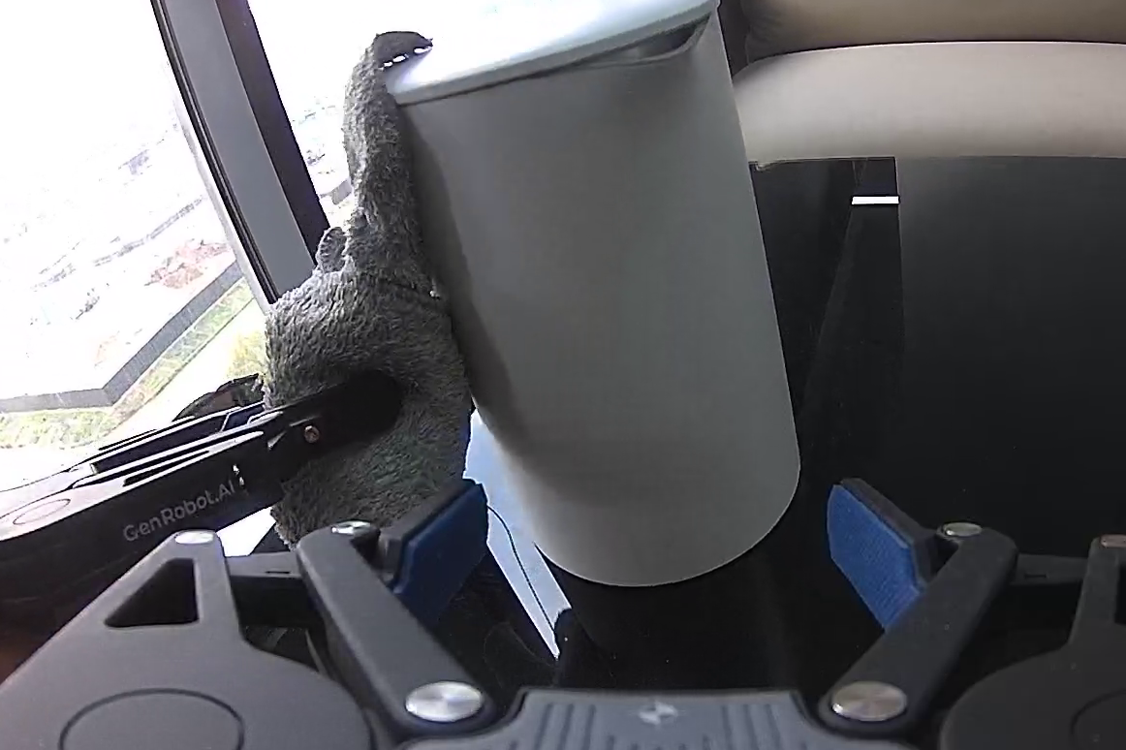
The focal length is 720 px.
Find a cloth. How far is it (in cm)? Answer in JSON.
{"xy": [365, 342], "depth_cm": 24.0}
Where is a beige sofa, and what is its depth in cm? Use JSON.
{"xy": [1005, 32], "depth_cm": 117.4}
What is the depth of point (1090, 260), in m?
0.44
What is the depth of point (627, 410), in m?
0.26
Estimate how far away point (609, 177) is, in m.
0.21
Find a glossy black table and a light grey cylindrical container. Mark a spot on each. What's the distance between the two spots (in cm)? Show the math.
Glossy black table: at (1102, 390), depth ≈ 33.5 cm
Light grey cylindrical container: at (608, 313), depth ≈ 23.6 cm
Offset in the image plane ≈ 26.0 cm
Depth offset = 33.5 - 23.6 = 9.9 cm
Straight-line distance = sqrt(offset in the image plane^2 + depth offset^2) = sqrt(26.0^2 + 9.9^2) = 27.8 cm
